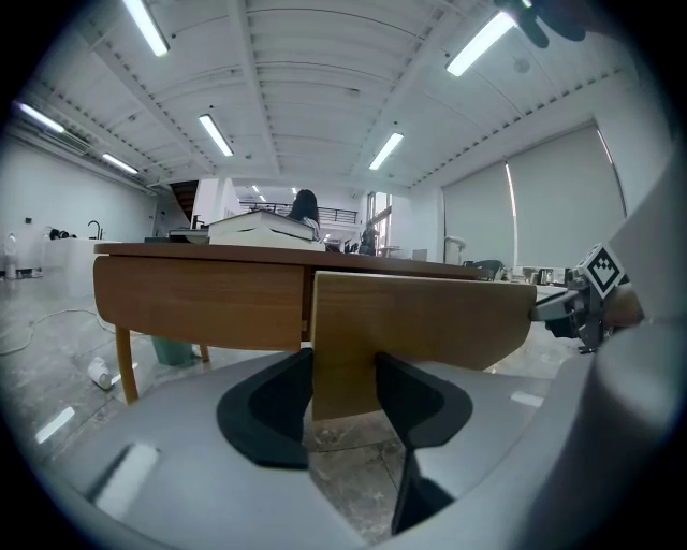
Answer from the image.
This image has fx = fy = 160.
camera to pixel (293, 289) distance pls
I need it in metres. 0.18 metres
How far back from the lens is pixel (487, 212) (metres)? 2.42 metres
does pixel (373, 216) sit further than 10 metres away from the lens nope
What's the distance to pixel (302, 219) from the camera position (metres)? 1.39 metres
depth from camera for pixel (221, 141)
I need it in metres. 2.07 metres
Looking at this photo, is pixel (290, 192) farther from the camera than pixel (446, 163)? yep
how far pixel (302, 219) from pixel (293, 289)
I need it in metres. 1.33 metres
